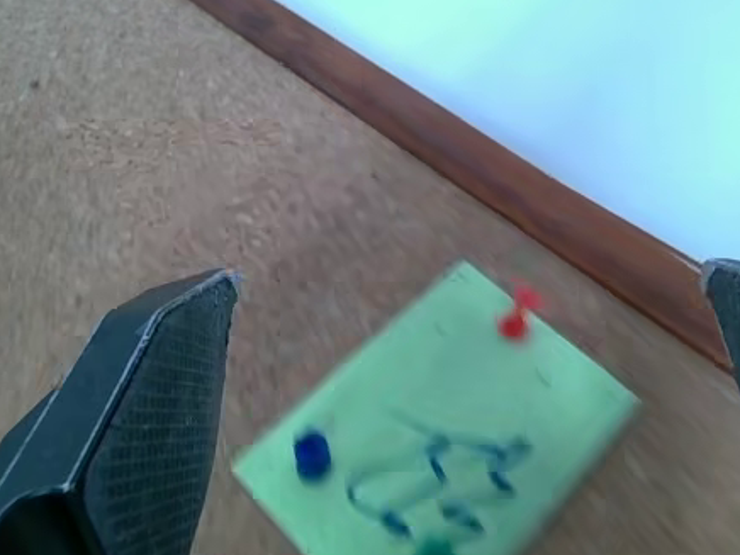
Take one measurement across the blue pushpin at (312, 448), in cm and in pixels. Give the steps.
Real size: about 1.1 cm
Endpoints: (312, 430), (312, 481)
Size in pixels = 481 - 430 = 51 px
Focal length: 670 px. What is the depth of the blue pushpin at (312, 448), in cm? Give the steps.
Depth = focal length * real size / size in pixels = 670 * 1.1 / 51 = 14.5 cm
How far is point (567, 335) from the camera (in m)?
0.16
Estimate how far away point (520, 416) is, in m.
0.15
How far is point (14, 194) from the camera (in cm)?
18.4
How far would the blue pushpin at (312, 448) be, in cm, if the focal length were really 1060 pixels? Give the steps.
Depth = focal length * real size / size in pixels = 1060 * 1.1 / 51 = 22.9 cm
